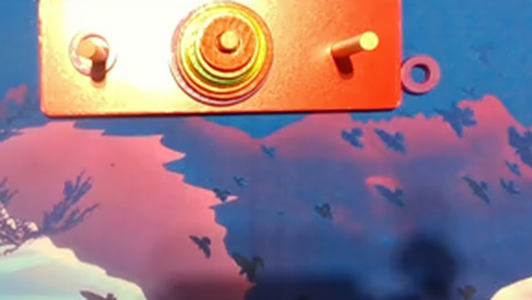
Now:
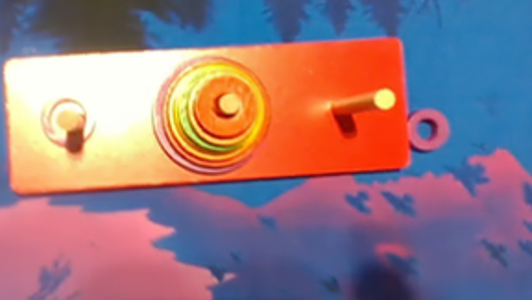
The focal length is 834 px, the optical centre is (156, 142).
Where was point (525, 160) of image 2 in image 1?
[512, 105]
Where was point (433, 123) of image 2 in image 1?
[426, 68]
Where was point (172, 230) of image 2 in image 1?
[183, 155]
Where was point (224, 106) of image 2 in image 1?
[225, 42]
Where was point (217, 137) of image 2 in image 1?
[221, 72]
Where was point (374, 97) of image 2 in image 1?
[359, 39]
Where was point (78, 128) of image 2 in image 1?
[101, 60]
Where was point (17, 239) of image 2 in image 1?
[45, 156]
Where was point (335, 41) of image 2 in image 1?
out of view
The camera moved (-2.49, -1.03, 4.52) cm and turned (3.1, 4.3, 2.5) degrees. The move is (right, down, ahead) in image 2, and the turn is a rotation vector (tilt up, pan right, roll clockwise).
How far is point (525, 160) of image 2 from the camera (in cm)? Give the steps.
In image 1: (512, 105)
Lens distortion: small
Without the rotation = (512, 105) rotated by (-3.1, -4.3, -2.5) degrees = (439, 137)
Parallax in x = 439 − 525 = -86 px
Pixels from centre = 439 − 156 = 283 px
Depth = (focal length × move right − pixels from centre × move ahead) ÷ parallax = (834 × (-2.49) − 283 × 4.52) ÷ (-86) = (-2076.66 − 1279.16) ÷ (-86) = -3355.82 ÷ (-86) = 39.0 cm
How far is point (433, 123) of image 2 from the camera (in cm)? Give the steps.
In image 1: (426, 68)
Lens distortion: small
Without the rotation = (426, 68) rotated by (-3.1, -4.3, -2.5) degrees = (355, 104)
Parallax in x = 355 − 433 = -78 px
Pixels from centre = 355 − 156 = 199 px
Depth = (focal length × move right − pixels from centre × move ahead) ÷ parallax = (834 × (-2.49) − 199 × 4.52) ÷ (-78) = (-2076.66 − 899.48) ÷ (-78) = -2976.14 ÷ (-78) = 38.2 cm
